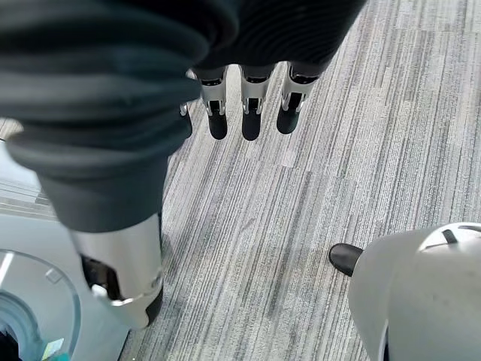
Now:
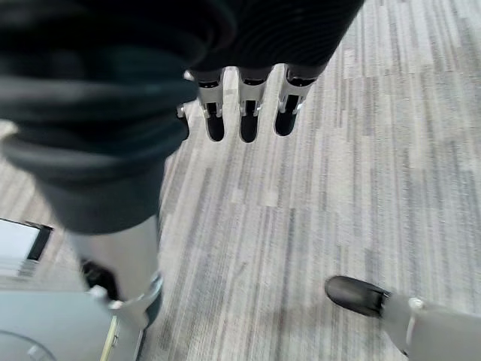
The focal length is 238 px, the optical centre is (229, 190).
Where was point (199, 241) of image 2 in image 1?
[209, 192]
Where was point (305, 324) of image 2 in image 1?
[302, 282]
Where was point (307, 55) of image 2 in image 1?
on the gripper
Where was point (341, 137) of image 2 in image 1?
[379, 98]
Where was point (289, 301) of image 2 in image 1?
[291, 259]
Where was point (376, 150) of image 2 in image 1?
[415, 118]
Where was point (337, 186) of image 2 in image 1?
[362, 153]
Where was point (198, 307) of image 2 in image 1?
[203, 253]
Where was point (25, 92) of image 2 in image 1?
on the gripper
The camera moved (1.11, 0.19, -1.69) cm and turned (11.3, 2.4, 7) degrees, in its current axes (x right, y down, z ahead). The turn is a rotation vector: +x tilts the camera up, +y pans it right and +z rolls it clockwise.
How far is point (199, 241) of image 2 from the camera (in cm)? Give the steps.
Same point in image 1: (209, 192)
Lens distortion: small
Corrected for the turn = (209, 192) rotated by (-11.3, -2.4, -7) degrees = (202, 243)
Disparity in x = 202 - 199 = 3 px, too small to triangulate
Estimated depth ≈ 67.1 cm
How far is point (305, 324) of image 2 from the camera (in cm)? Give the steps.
Same point in image 1: (302, 282)
Lens distortion: small
Corrected for the turn = (302, 282) rotated by (-11.3, -2.4, -7) degrees = (312, 329)
Disparity in x = 312 - 305 = 7 px, too small to triangulate
Estimated depth ≈ 53.0 cm
